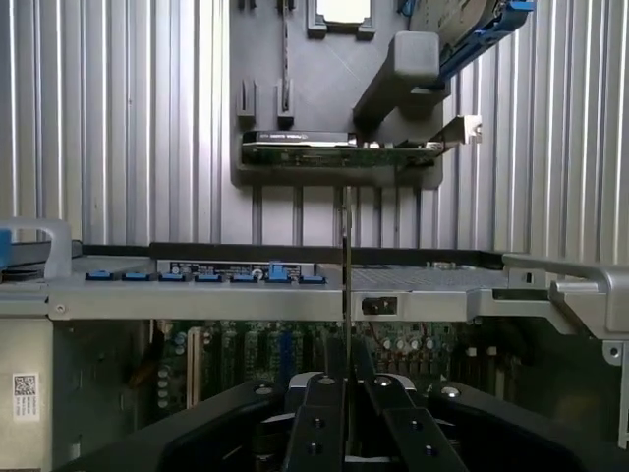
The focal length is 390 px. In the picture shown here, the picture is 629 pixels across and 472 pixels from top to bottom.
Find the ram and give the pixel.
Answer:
(346,256)

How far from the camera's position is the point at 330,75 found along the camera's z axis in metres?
0.367

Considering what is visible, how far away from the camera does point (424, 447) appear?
0.075 metres

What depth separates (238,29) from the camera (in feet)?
1.185

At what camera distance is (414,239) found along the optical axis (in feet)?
1.266

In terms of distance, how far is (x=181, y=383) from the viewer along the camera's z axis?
1.155 ft

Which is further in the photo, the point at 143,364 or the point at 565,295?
the point at 143,364

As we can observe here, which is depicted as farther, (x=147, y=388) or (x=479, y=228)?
(x=479, y=228)

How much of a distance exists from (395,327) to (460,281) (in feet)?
0.403

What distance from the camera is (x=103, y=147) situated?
1.176 ft

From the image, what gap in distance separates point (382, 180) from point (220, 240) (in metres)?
0.167

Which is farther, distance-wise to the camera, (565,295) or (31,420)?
(565,295)

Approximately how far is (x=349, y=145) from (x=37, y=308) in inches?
8.83

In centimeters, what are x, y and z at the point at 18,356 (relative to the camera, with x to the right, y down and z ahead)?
(-15.3, 6.0, 19.9)

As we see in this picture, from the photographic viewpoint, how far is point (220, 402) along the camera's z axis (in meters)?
0.095

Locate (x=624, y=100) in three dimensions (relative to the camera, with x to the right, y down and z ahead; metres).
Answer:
(0.330, -0.148, 0.406)

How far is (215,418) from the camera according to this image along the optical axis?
0.290ft

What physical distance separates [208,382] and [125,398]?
0.248 feet
